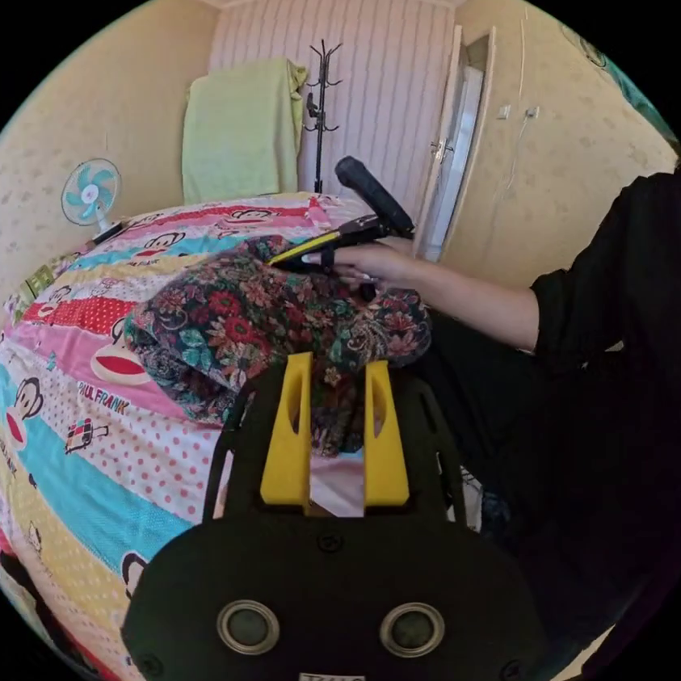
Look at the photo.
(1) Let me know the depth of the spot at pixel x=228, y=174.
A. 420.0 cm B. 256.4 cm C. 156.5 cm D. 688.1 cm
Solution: C. 156.5 cm
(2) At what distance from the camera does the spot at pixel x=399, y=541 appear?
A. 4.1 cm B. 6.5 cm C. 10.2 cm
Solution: A. 4.1 cm
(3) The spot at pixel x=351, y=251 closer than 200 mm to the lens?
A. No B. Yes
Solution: A. No
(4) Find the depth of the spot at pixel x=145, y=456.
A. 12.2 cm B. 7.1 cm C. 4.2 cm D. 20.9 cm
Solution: D. 20.9 cm
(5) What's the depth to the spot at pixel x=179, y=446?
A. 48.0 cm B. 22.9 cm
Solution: B. 22.9 cm
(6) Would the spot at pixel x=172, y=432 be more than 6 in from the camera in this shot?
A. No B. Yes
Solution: B. Yes
